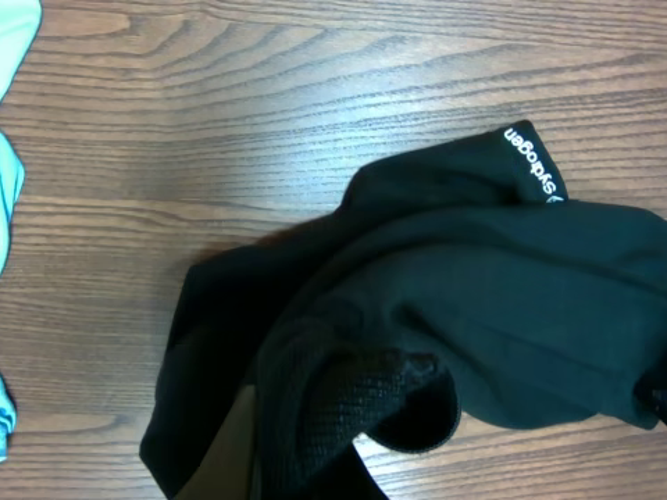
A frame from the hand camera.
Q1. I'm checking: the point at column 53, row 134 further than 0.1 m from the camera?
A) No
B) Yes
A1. B) Yes

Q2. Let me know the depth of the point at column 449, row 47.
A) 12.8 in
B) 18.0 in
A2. A) 12.8 in

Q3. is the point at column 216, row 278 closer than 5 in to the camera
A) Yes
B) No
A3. B) No

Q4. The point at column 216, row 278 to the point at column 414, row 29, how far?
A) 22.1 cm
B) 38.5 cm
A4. A) 22.1 cm

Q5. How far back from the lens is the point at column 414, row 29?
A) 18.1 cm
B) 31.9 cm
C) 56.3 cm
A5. B) 31.9 cm

